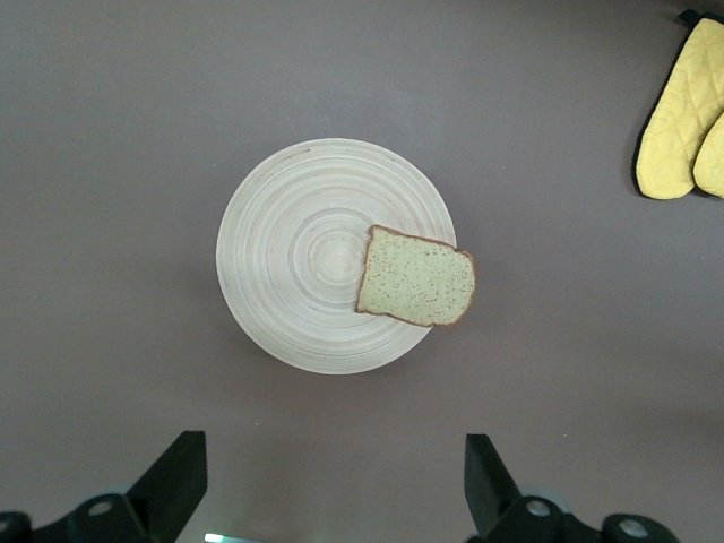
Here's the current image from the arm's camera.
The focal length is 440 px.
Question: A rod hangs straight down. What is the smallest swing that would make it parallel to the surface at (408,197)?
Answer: 69 deg

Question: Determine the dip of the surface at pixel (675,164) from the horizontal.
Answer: 1 deg

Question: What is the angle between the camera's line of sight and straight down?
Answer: 11 deg

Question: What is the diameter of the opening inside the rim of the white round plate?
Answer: 10.9 in

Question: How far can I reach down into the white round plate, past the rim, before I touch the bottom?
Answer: 1.2 in

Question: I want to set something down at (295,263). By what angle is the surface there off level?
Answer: 7 deg

